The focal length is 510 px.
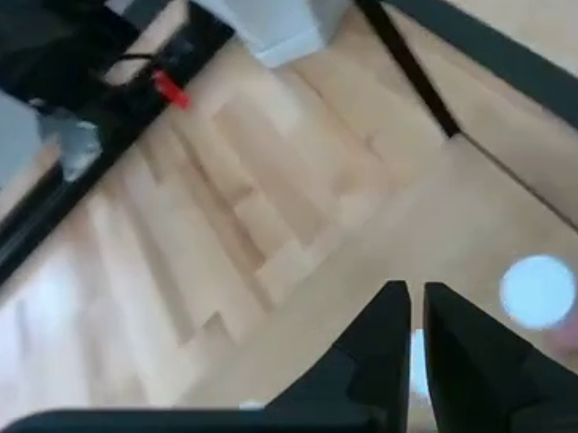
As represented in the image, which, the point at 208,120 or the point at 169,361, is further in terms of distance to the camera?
the point at 208,120

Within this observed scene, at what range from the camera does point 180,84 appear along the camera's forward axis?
1.963 ft

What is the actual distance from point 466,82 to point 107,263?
1.272 feet

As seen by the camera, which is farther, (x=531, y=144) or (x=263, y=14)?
(x=263, y=14)

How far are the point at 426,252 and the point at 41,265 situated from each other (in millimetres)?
493

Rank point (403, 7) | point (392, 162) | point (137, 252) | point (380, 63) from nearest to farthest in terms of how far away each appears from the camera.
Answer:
1. point (403, 7)
2. point (392, 162)
3. point (380, 63)
4. point (137, 252)

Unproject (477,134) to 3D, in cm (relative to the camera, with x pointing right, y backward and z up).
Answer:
(13.1, -33.7, 5.7)

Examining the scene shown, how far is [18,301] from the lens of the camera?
2.033 feet

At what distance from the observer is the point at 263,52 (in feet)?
1.634

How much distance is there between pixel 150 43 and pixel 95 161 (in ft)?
0.591

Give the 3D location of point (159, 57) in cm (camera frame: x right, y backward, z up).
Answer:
(-14.3, -60.7, 18.1)

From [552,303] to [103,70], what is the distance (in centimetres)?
56.6

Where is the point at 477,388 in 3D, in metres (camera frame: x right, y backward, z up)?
(0.025, -0.063, -0.022)

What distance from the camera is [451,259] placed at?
0.863 feet

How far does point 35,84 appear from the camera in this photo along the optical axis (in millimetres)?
561

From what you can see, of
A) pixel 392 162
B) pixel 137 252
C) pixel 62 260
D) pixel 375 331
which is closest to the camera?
pixel 375 331

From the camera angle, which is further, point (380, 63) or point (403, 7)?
point (380, 63)

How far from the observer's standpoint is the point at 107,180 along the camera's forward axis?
615 mm

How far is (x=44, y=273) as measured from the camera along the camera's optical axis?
0.612 metres

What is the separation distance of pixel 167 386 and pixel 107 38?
1.315 feet

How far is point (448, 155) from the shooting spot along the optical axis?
292mm

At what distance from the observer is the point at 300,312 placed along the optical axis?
12.29 inches

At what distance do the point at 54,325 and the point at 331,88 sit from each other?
366mm
